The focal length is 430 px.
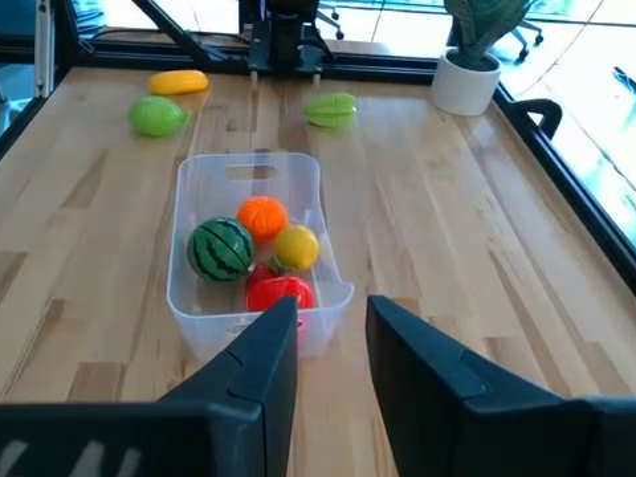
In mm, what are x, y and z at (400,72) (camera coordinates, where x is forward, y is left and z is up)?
(771, -145, 295)

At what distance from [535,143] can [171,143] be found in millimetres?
522

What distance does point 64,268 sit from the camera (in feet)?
1.284

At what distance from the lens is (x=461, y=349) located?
0.076 meters

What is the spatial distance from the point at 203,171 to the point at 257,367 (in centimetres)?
40.0

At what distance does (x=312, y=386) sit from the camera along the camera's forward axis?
352 mm

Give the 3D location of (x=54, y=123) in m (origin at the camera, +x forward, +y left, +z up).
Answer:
(0.549, 0.350, 0.153)

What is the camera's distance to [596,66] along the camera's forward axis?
9.809 feet

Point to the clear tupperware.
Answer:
[217, 188]

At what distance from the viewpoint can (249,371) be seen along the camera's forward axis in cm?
6.6

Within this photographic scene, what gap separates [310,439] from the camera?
1.060ft

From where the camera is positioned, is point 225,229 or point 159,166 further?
point 159,166

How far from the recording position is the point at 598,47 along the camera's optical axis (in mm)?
3254

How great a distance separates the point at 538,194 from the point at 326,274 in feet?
1.083

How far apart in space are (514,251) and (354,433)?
290 mm

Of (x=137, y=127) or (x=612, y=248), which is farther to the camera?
(x=137, y=127)

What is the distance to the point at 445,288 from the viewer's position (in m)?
0.445

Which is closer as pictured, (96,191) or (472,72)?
(96,191)
